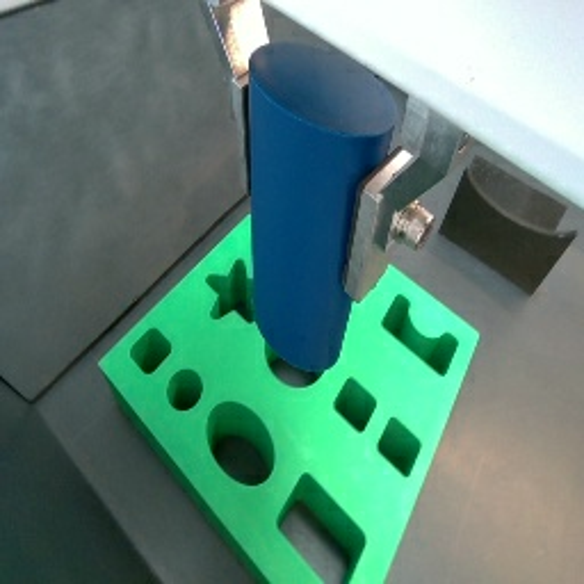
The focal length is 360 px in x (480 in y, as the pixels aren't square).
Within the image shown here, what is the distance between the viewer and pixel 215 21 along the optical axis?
12.5 centimetres

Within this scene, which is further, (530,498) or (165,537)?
(530,498)

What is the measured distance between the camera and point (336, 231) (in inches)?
5.43

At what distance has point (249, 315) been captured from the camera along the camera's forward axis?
0.368 metres

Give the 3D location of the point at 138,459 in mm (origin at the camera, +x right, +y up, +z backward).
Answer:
(-121, -102, -292)

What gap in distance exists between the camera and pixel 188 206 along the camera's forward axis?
0.398 metres

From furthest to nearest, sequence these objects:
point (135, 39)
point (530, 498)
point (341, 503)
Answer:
1. point (135, 39)
2. point (530, 498)
3. point (341, 503)

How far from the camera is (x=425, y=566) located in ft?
0.892

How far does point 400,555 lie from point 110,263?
1.048 feet

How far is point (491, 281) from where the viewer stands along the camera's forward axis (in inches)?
16.64

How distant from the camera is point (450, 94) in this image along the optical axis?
0.075 meters

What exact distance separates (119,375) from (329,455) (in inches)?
6.49

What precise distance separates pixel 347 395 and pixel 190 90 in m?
0.303

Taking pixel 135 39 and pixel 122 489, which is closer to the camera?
pixel 122 489

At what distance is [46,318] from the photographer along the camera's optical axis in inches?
12.19

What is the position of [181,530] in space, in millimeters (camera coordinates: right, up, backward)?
(-79, -134, -269)

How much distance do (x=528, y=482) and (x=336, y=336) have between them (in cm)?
25.7

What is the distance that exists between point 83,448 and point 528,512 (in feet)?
1.226

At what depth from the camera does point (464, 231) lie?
434 millimetres

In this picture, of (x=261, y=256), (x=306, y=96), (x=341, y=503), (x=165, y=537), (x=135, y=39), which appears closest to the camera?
(x=306, y=96)

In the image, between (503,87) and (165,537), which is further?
(165,537)

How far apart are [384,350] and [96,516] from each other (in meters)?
0.240

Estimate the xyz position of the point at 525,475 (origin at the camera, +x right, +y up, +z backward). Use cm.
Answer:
(21.3, -12.0, -31.2)
